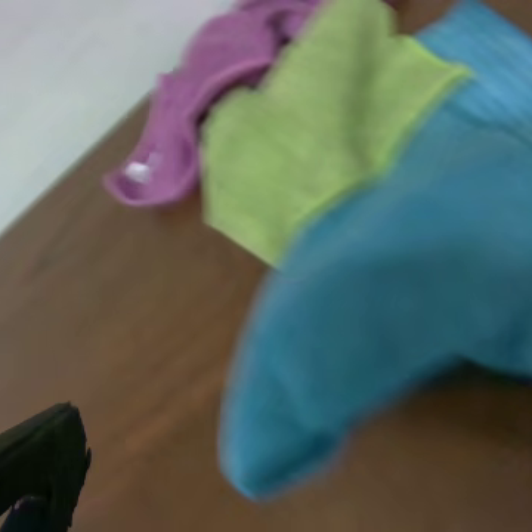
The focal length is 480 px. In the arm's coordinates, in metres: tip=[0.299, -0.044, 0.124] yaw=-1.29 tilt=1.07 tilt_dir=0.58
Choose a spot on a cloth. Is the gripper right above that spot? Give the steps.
Cloth: pixel (464, 266)
Spot straight below the gripper: (468, 504)
Gap right in the image ≈ 0.022 m
Gap up in the image ≈ 0.083 m
Image right, in the arm's axes = (cos(yaw), sin(yaw)) = (cos(-1.29), sin(-1.29)) = (0.277, -0.961)
Image up, in the arm's axes = (-sin(yaw), cos(yaw)) = (0.961, 0.277)
Move = gap right × image right + gap up × image up = 0.022 × (0.277, -0.961) + 0.083 × (0.961, 0.277) = (0.086, 0.002) m
Target = tip + move = (0.299, -0.044) + (0.086, 0.002) = (0.385, -0.042) m
Length of the move = √(0.086² + 0.002²) = 0.086 m
Lined up (within 0.02 m)? 0.086 ≥ 0.02, so no
